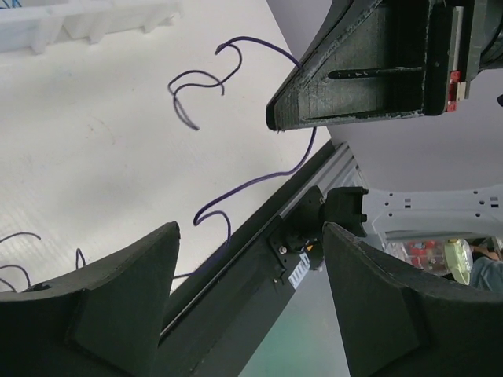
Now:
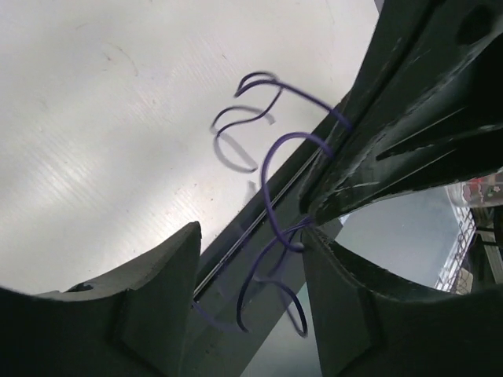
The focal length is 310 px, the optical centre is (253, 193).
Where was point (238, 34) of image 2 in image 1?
[203, 120]
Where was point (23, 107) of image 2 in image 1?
[10, 160]
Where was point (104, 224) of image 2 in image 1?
[65, 270]
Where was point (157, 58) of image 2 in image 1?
[133, 132]
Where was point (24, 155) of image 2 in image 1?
[1, 201]
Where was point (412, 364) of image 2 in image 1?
on the gripper
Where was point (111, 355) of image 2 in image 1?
on the gripper
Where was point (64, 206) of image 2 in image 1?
[29, 250]
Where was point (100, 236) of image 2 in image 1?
hidden
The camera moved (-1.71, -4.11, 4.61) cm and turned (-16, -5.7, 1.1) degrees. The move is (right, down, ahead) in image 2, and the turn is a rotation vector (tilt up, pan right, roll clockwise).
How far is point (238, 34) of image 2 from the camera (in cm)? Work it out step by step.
Same point in image 1: (203, 120)
Lens distortion: small
Without the rotation = (203, 120) rotated by (16, 5.7, -1.1) degrees = (228, 22)
Disparity in y = 22 - 34 = -12 px
Pixels from centre = 22 - 193 = -171 px
Depth = (focal length * move down - pixels from centre * move ahead) / disparity = (310 * (-4.11) - (-171) * 4.61) / (-12) = (-1274.1 - (-788.31)) / (-12) = -485.79 / (-12) = 40.5 cm
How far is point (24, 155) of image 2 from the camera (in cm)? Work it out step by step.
Same point in image 1: (1, 201)
Lens distortion: small
Without the rotation = (1, 201) rotated by (16, 5.7, -1.1) degrees = (42, 120)
Disparity in y = 120 - 155 = -35 px
Pixels from centre = 120 - 193 = -73 px
Depth = (focal length * move down - pixels from centre * move ahead) / disparity = (310 * (-4.11) - (-73) * 4.61) / (-35) = (-1274.1 - (-336.53)) / (-35) = -937.57 / (-35) = 26.8 cm
